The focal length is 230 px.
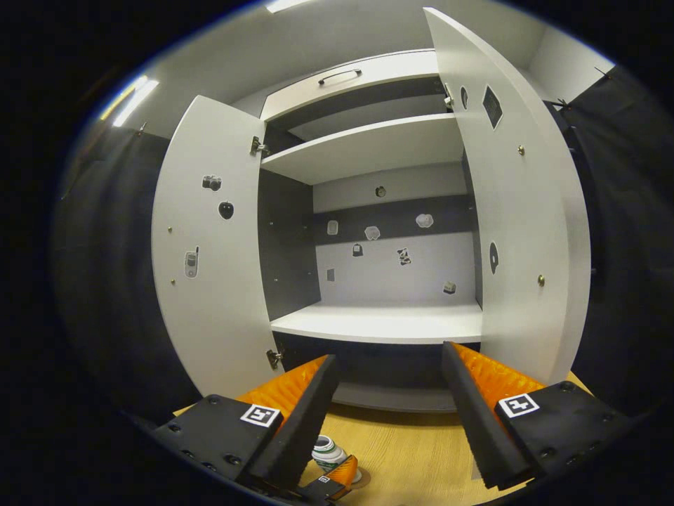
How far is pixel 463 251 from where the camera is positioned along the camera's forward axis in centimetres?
57.1

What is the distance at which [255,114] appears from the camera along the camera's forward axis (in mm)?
512

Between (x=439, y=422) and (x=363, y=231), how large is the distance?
27.01 inches

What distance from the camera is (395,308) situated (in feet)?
1.92

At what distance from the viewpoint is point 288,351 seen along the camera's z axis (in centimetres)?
55.5

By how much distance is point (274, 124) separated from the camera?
543 millimetres

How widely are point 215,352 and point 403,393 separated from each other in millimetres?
469

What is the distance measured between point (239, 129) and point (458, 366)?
626mm

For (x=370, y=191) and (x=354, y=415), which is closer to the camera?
(x=354, y=415)

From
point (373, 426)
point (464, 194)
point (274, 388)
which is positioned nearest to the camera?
point (274, 388)

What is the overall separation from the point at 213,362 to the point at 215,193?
37.3 cm

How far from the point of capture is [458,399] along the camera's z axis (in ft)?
0.26

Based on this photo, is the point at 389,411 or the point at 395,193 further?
the point at 395,193

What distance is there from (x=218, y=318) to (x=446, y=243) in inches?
24.46

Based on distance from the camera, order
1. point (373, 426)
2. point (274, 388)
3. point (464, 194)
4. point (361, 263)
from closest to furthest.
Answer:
point (274, 388) < point (373, 426) < point (464, 194) < point (361, 263)

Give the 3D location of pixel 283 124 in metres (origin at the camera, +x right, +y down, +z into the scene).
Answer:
(-0.181, -0.430, 0.558)

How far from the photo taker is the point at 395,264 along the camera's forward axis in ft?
2.19

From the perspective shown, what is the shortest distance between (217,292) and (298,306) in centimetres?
29.7

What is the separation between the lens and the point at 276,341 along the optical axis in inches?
20.64

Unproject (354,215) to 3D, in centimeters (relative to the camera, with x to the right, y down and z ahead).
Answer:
(5.6, -13.9, 72.0)

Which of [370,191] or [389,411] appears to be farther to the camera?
[370,191]

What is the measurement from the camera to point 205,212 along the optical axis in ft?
1.24

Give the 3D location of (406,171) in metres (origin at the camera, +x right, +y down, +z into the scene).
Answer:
(0.208, -0.294, 0.639)
